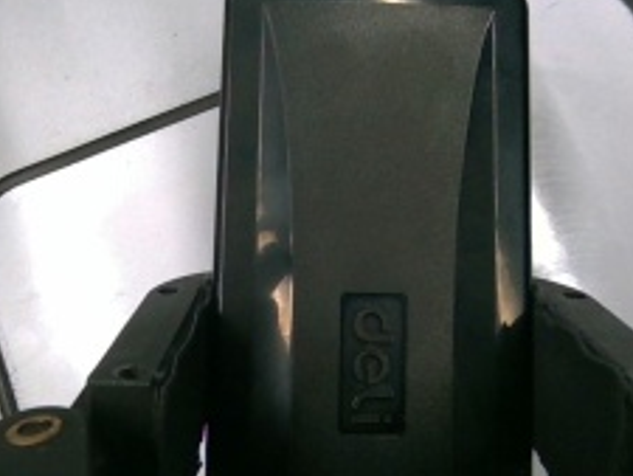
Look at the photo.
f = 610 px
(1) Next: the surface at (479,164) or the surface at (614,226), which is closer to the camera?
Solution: surface at (479,164)
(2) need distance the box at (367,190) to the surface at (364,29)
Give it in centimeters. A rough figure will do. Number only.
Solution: 2
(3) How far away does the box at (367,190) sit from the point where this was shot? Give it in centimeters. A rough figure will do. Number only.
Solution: 8
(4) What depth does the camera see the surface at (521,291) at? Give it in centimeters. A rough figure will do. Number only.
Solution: 8
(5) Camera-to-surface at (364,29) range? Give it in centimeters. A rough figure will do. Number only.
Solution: 9
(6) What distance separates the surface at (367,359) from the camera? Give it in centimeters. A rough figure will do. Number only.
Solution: 8
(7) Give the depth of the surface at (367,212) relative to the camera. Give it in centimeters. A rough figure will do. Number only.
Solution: 8
